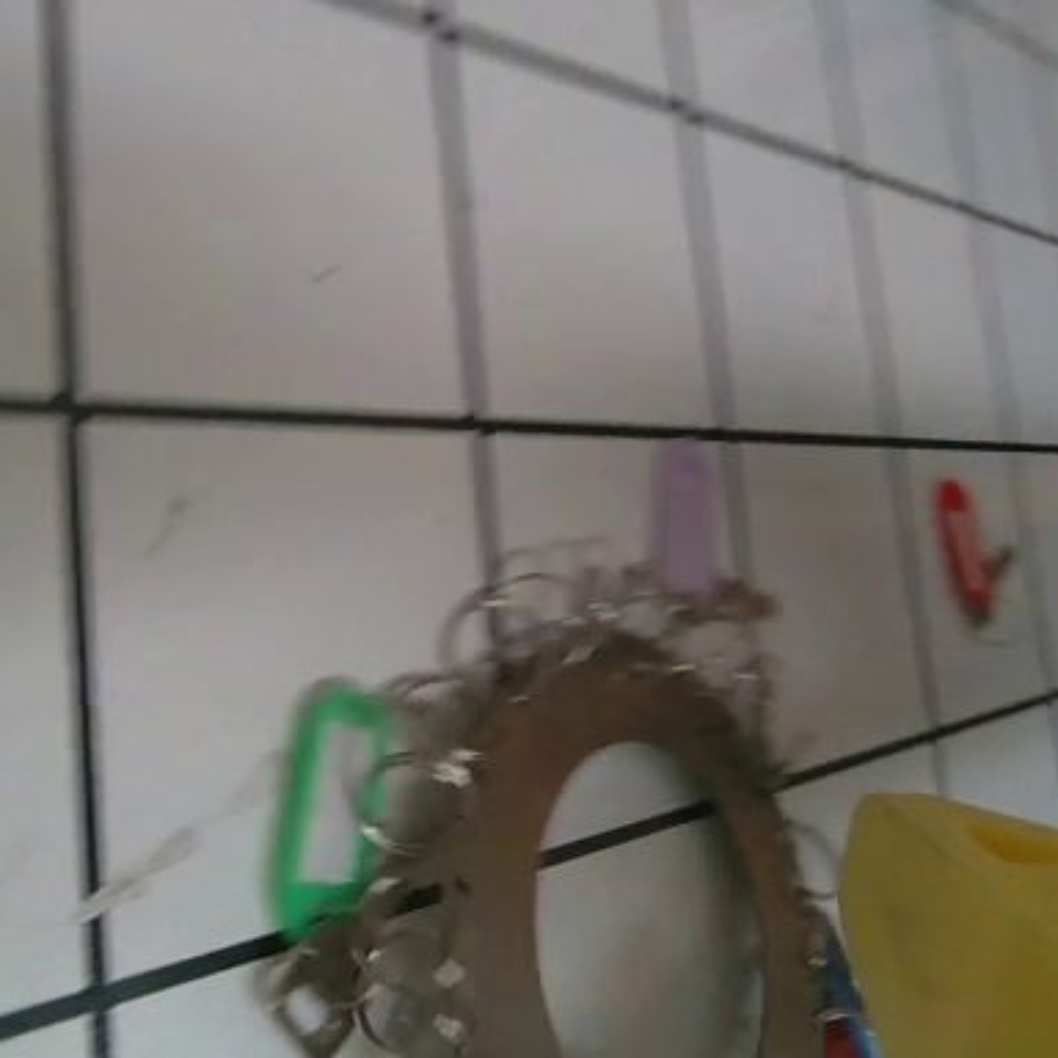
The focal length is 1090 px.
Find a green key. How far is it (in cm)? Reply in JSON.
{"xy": [326, 800], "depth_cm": 21.4}
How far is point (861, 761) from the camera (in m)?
0.335
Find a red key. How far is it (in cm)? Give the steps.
Pixel: (965, 546)
Edges: (958, 480), (993, 619)
Apparent size = √((993 − 958)² + (619 − 480)²) = 143 px
Actual size ≈ 5.3 cm
Depth = focal length × actual size ÷ apparent size = 1090 × 5.3 ÷ 143 = 40.4 cm
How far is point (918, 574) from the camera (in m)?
0.376
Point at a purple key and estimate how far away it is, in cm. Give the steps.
Pixel: (684, 511)
Edges: (684, 442), (684, 590)
Apparent size = 590 − 442 = 148 px
Actual size ≈ 4.1 cm
Depth = focal length × actual size ÷ apparent size = 1090 × 4.1 ÷ 148 = 30.2 cm
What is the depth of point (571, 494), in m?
0.273
